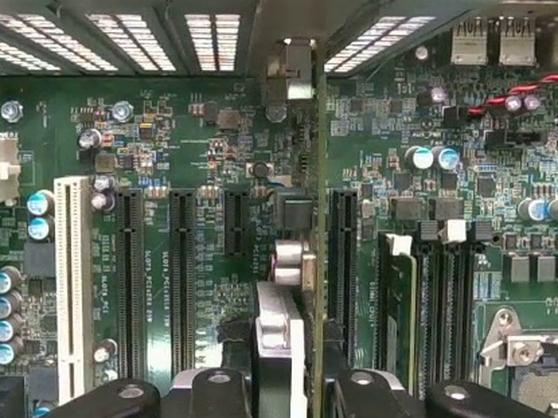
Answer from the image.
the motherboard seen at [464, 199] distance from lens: 8.4in.
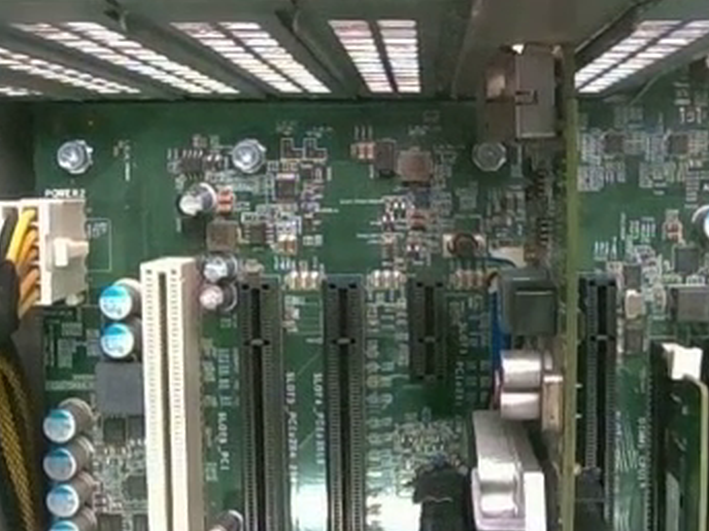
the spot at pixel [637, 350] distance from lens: 7.7in.
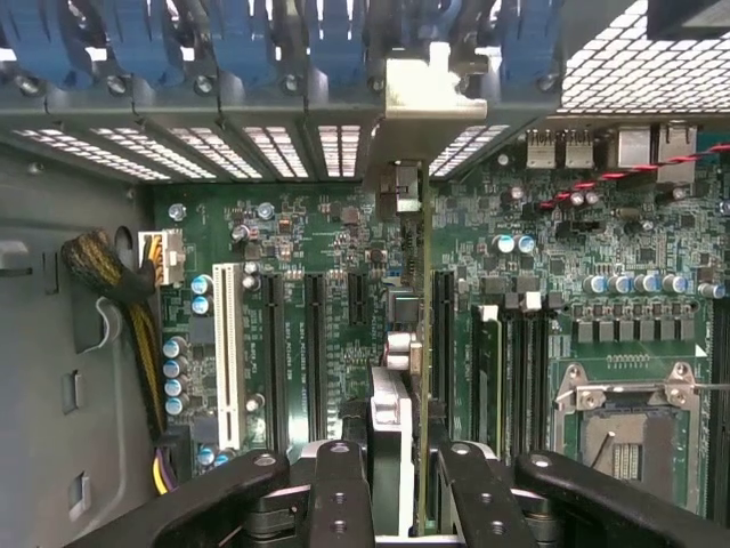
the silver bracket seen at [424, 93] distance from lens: 4.1in.
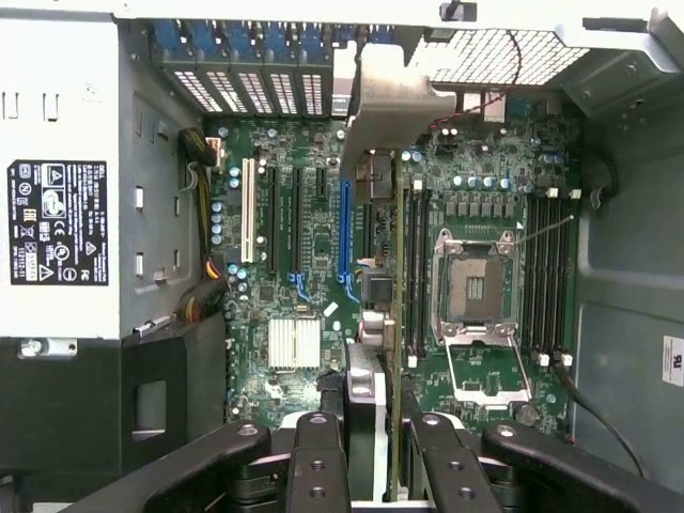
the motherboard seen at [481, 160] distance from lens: 14.3in.
